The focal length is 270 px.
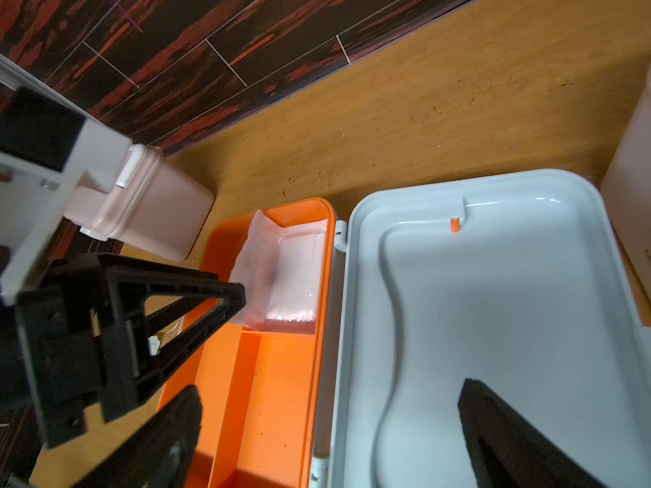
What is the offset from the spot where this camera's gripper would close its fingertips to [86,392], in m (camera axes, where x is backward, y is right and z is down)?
(-0.027, -0.108, 0.012)

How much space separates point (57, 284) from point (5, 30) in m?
0.769

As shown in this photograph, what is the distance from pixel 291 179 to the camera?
18.50 inches

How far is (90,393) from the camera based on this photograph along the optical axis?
12.8 cm

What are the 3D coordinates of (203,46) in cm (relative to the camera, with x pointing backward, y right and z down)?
(-53.6, -24.1, -36.3)

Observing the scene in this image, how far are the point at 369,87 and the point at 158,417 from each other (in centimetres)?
49.7

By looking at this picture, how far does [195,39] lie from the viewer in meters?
0.524

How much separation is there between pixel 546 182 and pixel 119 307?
260 mm

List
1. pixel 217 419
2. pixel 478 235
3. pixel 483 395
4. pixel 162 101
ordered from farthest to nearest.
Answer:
pixel 162 101, pixel 217 419, pixel 478 235, pixel 483 395

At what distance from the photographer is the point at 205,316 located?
172mm

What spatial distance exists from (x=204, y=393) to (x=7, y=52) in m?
0.829

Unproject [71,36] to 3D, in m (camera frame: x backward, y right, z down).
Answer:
(-0.535, -0.499, -0.381)

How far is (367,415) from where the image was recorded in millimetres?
175

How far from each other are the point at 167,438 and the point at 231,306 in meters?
0.106

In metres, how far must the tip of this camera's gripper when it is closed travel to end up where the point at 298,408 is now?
0.125

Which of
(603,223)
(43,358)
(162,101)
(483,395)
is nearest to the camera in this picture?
(483,395)

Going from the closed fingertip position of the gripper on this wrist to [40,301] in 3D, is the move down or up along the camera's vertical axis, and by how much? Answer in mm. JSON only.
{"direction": "up", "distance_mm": 26}

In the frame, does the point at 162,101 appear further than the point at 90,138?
Yes

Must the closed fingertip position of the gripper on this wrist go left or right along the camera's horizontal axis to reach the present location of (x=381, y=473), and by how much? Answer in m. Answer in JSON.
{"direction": "right", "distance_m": 0.032}

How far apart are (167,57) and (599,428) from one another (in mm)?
768

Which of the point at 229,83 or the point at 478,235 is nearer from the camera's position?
the point at 478,235

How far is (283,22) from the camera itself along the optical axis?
494mm

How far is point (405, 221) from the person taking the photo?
0.734 feet

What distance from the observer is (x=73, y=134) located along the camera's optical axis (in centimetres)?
13.2

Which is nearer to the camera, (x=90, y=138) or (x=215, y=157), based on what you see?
(x=90, y=138)

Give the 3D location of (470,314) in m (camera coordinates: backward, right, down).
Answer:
(-0.184, 0.098, 0.044)

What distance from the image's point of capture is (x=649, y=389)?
0.130 m
